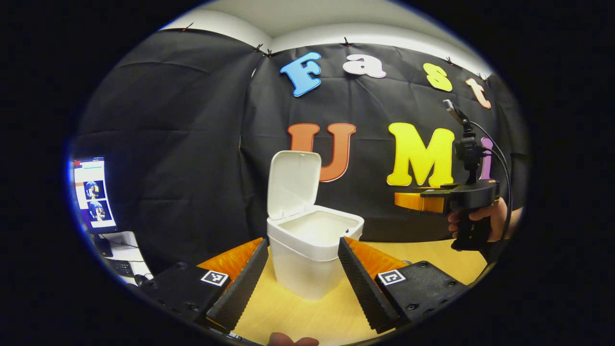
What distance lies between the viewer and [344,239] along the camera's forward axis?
13.7 centimetres

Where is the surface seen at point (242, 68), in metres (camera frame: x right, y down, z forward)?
(-0.374, -0.721, 0.628)

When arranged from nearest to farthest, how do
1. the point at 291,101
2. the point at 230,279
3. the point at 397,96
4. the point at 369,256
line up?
1. the point at 230,279
2. the point at 369,256
3. the point at 397,96
4. the point at 291,101

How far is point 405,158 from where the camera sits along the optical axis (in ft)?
1.719

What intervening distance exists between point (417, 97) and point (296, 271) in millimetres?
885

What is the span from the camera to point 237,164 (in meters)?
0.733

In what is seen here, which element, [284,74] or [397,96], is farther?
[284,74]

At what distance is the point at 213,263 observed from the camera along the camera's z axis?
0.081 metres

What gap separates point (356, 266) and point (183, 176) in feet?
2.356

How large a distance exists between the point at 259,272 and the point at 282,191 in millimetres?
267

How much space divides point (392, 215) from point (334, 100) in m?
0.646

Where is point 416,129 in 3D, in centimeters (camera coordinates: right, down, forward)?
(46.8, -23.2, 50.0)

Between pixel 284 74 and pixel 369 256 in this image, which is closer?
pixel 369 256

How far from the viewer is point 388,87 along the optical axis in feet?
1.746

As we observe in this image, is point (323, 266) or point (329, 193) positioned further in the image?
point (329, 193)

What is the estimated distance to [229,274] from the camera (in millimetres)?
73

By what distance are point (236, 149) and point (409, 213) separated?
34.97 inches

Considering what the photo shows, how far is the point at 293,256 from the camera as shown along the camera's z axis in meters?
0.288

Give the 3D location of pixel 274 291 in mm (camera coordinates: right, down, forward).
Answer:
(-102, 421, 358)

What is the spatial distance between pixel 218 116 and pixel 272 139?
31.2 centimetres

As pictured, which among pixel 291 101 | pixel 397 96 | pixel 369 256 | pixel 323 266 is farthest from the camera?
pixel 291 101

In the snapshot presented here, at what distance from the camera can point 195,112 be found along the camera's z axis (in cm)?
50.6

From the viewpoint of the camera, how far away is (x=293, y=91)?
69.3 cm
